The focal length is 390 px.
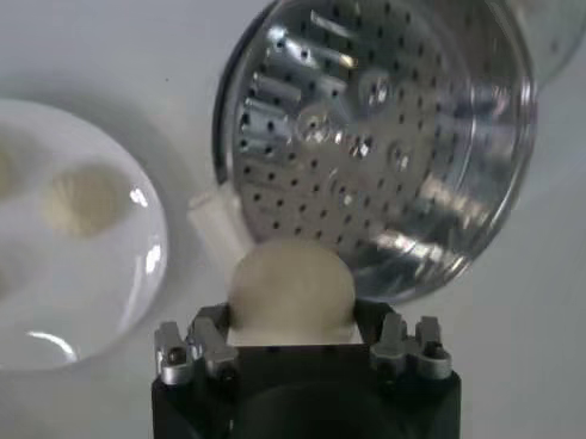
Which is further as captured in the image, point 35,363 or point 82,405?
point 82,405

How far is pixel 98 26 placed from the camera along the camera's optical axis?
427 mm

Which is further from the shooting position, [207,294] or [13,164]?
[207,294]

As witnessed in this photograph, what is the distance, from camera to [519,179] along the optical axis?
384 mm

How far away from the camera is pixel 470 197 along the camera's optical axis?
421 mm

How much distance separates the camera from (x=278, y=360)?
0.160 meters

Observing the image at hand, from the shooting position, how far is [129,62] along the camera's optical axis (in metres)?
0.446

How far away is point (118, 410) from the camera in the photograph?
545 mm

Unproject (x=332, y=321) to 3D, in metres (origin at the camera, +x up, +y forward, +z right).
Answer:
(-0.059, 0.227, 0.023)

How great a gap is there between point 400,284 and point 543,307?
57.1cm

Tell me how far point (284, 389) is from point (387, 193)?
12.60 inches

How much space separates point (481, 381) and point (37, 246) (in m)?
0.799

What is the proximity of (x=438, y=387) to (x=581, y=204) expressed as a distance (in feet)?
2.605

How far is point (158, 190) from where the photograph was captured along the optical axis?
491mm

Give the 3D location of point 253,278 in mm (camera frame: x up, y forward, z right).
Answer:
(-34, 229, -23)

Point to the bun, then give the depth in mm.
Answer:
[293,290], 225 mm

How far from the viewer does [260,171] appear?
377mm

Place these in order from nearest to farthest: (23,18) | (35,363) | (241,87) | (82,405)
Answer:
(241,87) → (23,18) → (35,363) → (82,405)
